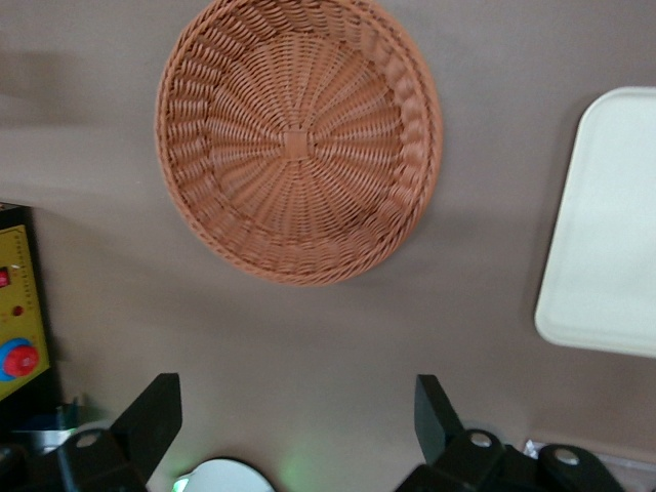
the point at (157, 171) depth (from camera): 489 millimetres
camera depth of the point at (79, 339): 603 millimetres
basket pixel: (297, 138)
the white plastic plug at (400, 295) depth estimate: Not visible
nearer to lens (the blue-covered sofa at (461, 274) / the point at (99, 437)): Not visible
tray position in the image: (604, 236)
